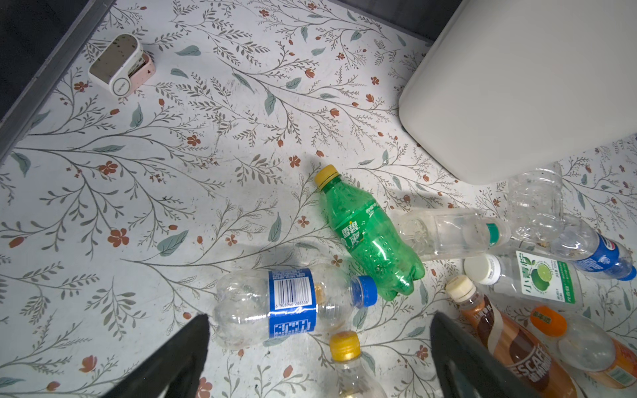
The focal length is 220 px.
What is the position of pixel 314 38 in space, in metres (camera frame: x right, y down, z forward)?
(-0.007, -0.257, 0.384)

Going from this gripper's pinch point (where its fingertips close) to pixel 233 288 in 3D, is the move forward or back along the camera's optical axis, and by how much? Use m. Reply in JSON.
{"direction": "forward", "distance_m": 0.106}

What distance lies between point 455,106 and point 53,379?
477mm

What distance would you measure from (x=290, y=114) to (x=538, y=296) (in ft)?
1.331

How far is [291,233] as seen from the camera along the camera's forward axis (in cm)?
27.7

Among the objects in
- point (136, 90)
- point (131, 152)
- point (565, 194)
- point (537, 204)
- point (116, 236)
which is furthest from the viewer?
point (565, 194)

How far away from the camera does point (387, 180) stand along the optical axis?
336 mm

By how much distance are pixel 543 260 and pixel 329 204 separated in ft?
1.034

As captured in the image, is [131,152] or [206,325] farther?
[131,152]

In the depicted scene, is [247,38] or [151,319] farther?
[247,38]

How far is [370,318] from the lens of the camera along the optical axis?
0.271m

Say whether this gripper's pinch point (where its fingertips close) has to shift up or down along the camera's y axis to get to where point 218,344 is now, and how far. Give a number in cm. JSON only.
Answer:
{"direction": "down", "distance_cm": 8.6}

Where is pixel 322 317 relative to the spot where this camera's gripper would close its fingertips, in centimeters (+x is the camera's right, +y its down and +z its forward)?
(0.4, 5.2, 11.3)

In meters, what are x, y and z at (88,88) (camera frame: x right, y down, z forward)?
(-0.275, -0.123, 0.266)

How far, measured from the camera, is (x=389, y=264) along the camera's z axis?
238 mm

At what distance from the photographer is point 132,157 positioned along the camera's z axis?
0.257 meters

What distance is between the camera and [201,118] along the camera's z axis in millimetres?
291

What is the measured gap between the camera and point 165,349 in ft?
0.238

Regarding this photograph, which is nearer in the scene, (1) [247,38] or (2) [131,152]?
(2) [131,152]

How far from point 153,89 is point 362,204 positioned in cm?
29.6

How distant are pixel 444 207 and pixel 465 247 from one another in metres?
0.096

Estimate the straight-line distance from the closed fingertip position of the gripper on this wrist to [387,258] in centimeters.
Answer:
16.3

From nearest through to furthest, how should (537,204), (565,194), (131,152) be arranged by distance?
(131,152)
(537,204)
(565,194)

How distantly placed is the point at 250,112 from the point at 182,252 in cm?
18.8

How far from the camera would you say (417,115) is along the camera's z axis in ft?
1.068

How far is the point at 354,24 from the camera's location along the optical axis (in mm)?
420

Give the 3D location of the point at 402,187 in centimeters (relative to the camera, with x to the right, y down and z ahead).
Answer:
(12.7, -1.6, 33.9)
